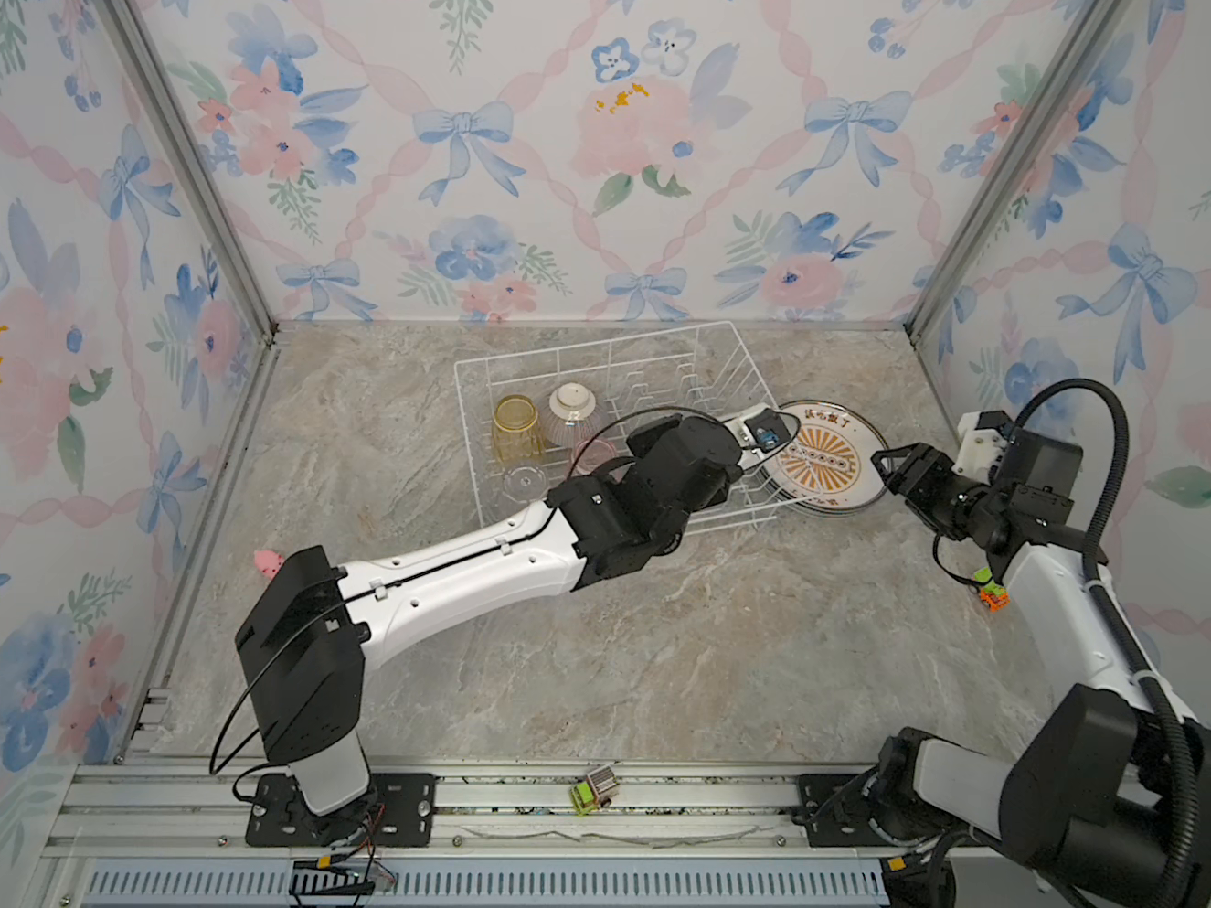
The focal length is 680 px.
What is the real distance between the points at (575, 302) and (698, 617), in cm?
58.9
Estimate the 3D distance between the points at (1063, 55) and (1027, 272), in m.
0.285
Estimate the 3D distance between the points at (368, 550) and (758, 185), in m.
0.796
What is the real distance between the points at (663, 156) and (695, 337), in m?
0.328
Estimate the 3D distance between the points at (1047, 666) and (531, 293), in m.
0.904
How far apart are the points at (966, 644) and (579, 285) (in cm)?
77.7
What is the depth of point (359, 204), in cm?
107.6
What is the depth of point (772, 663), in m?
0.864
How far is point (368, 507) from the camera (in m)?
0.999
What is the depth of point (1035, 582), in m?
0.562
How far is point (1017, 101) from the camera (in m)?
0.944
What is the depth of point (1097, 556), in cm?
57.6
